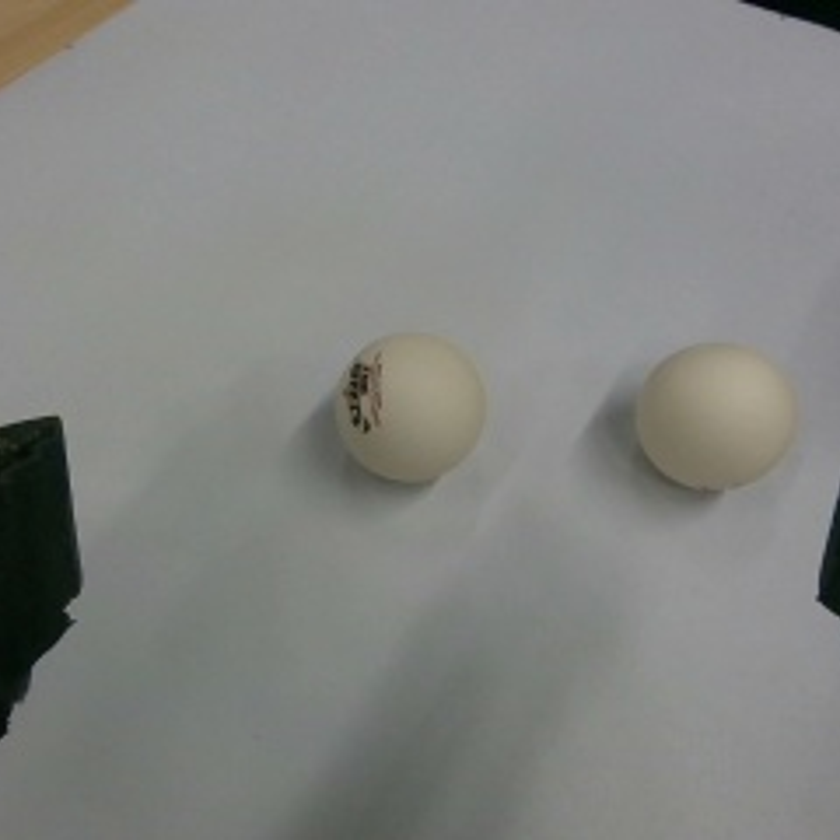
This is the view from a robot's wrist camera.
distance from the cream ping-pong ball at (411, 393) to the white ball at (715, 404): 76 mm
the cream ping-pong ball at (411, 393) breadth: 38 mm
